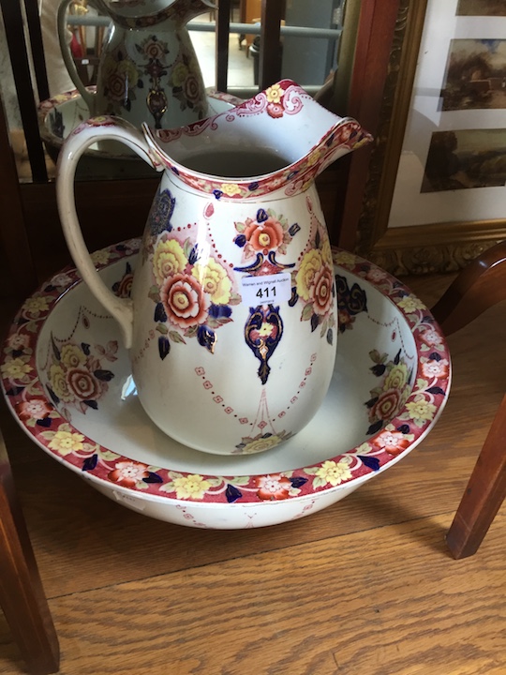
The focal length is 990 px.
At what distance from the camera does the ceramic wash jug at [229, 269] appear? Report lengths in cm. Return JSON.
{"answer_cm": 76.1}
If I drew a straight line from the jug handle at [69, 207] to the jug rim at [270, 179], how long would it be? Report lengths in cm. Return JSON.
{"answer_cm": 16.5}
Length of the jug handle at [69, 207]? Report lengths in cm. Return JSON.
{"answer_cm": 18.0}
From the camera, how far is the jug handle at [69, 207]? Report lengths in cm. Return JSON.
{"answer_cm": 77.8}
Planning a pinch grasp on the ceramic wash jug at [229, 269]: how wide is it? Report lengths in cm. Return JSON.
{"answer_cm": 27.4}
